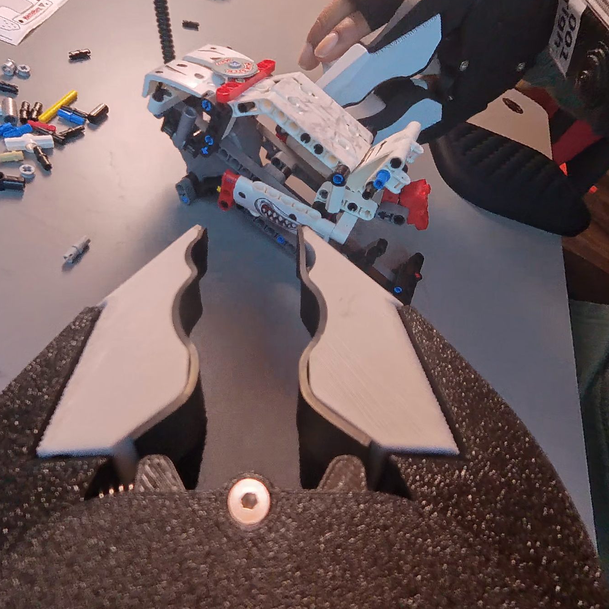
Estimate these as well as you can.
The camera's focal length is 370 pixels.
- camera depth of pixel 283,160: 17.3 centimeters
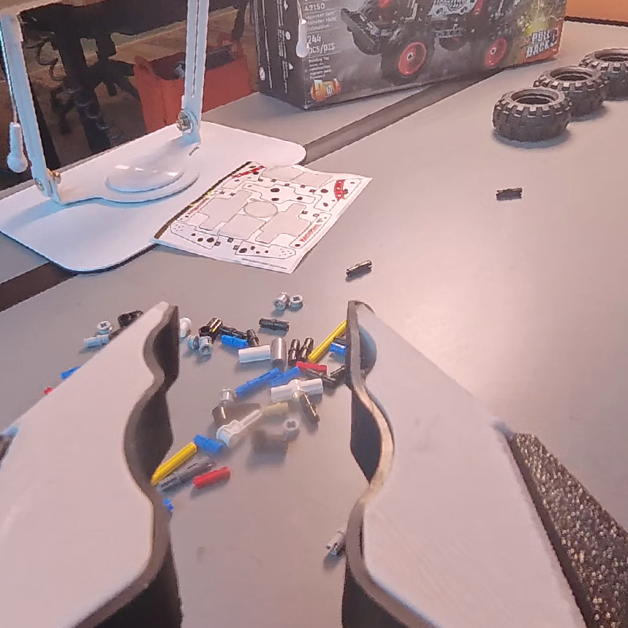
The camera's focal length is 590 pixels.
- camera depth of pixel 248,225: 39.9 centimeters
